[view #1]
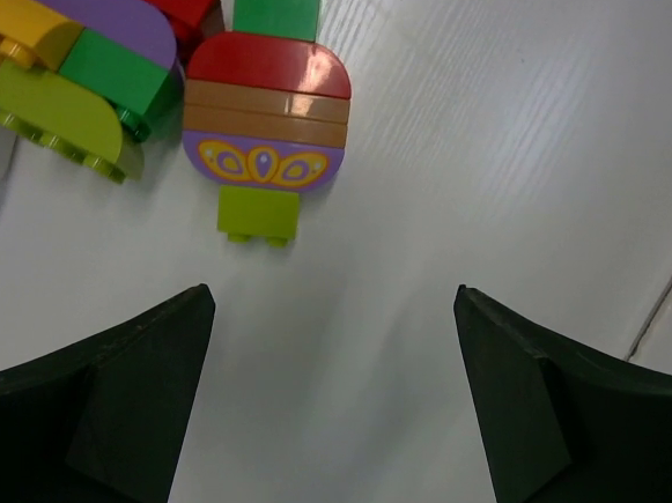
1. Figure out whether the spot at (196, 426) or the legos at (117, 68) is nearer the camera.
Looks like the legos at (117, 68).
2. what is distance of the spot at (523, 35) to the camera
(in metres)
About 0.20 metres from the camera.
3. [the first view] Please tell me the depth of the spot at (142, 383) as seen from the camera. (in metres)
It's about 0.10 metres away.
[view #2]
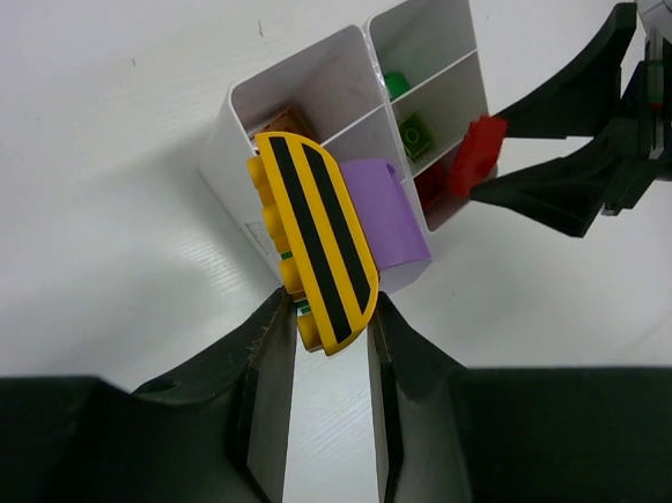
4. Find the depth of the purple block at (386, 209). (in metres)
Depth: 0.12 metres.
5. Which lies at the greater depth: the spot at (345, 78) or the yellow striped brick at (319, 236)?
It would be the spot at (345, 78).
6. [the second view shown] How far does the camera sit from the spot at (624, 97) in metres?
I'd say 0.25 metres.
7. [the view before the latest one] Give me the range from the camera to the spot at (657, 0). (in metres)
0.20 metres or so.
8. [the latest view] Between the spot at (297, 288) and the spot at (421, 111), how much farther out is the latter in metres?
by 0.28 metres
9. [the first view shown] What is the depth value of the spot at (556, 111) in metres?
I'd say 0.21 metres.
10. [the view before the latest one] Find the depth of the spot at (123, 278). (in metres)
0.22 metres.
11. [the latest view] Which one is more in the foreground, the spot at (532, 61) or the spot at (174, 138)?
The spot at (174, 138) is closer.
